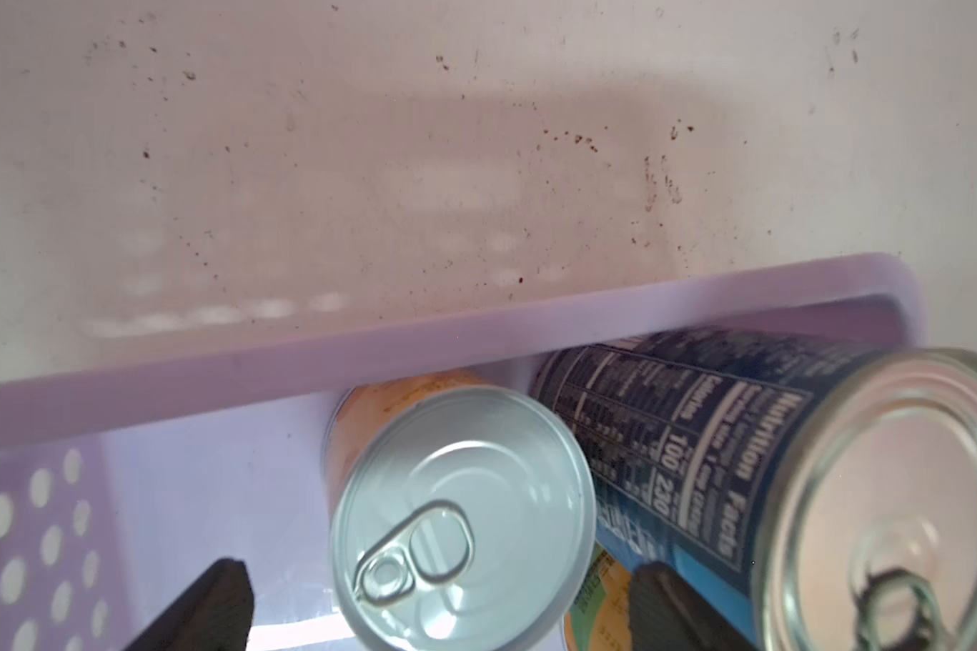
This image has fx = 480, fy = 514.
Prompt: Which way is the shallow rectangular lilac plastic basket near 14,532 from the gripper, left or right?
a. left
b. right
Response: a

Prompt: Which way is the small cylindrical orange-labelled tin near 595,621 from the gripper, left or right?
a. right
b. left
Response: a

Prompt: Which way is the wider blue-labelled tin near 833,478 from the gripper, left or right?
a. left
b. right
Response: b

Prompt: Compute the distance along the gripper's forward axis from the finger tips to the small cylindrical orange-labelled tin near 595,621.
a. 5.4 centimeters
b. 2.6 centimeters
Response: a

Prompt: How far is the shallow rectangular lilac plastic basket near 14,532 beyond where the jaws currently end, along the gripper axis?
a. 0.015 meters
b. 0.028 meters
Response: a

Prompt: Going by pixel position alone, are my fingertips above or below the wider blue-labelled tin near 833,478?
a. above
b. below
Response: b

